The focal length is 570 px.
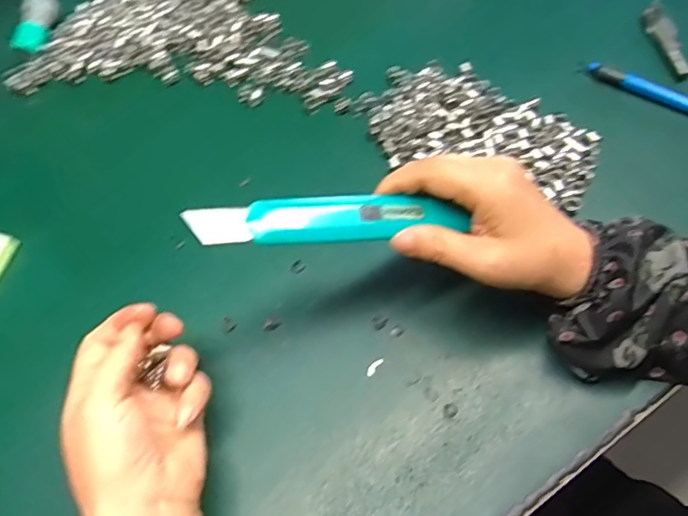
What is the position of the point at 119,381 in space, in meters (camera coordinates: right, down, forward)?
(-0.111, 0.062, 0.289)

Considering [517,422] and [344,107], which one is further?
[344,107]

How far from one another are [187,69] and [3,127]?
16.0 centimetres

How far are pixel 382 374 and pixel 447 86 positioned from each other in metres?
0.237

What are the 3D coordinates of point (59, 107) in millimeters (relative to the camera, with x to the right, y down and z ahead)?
(-241, -128, 498)

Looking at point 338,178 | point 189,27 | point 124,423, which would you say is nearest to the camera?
point 124,423

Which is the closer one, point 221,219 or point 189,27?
point 221,219

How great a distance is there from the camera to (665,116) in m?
0.440

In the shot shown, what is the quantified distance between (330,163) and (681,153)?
0.973 feet

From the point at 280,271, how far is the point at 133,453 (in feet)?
0.527

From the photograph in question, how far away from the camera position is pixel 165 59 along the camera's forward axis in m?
0.509

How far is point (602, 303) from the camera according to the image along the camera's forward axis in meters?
0.301

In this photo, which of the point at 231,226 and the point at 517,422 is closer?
the point at 231,226

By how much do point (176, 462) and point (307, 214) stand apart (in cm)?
14.3

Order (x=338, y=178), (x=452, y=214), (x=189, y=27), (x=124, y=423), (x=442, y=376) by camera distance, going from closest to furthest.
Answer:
(x=124, y=423) → (x=452, y=214) → (x=442, y=376) → (x=338, y=178) → (x=189, y=27)

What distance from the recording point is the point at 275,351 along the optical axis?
1.249ft

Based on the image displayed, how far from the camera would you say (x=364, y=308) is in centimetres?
37.8

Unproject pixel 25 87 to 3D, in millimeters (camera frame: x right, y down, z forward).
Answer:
(-275, -148, 508)

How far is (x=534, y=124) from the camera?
0.428 metres

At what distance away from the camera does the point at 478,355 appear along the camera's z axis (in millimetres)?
358

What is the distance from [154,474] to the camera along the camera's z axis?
280mm

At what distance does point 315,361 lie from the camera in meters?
0.372

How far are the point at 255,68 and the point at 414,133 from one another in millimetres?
159
